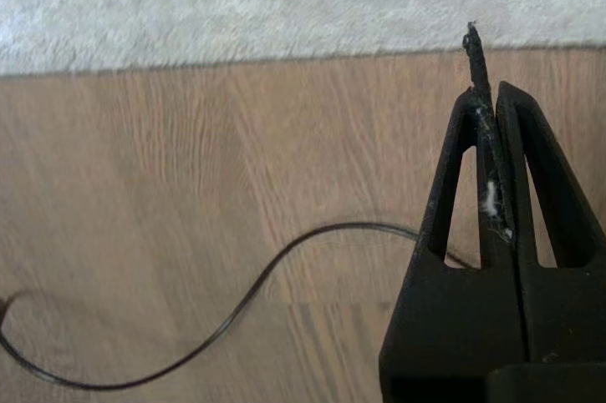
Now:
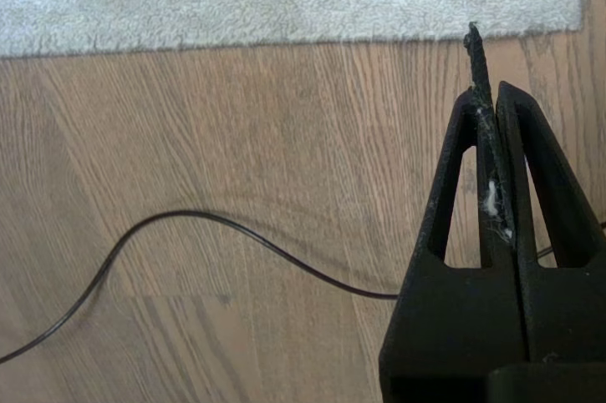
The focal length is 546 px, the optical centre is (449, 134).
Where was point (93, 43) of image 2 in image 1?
[289, 50]
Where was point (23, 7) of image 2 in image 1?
[225, 13]
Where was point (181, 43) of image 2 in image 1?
[380, 49]
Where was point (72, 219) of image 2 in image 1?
[238, 226]
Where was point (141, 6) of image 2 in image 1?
[346, 11]
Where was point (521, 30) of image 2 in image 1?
out of view
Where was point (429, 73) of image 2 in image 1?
out of view
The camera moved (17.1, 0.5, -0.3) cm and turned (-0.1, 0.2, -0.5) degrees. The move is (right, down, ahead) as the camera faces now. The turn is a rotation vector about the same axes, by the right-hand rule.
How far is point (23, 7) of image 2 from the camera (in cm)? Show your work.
Match in image 1: (225, 13)
Lens distortion: too large to triangulate
Depth by eye ≈ 45.2 cm
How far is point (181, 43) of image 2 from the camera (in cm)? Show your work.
Match in image 1: (380, 49)
Lens distortion: small
Corrected for the turn = (380, 49) rotated by (0.1, -0.2, 0.5) degrees = (379, 47)
Parallax in x = 379 − 181 = 198 px
Pixels from centre = 379 − 449 = -70 px
Depth = (focal length × move right − pixels from centre × move ahead) ÷ parallax = (546 × 17.1 − (-70) × (-0.3)) ÷ 198 = (9336.6 − 21) ÷ 198 = 9315.6 ÷ 198 = 47.0 cm
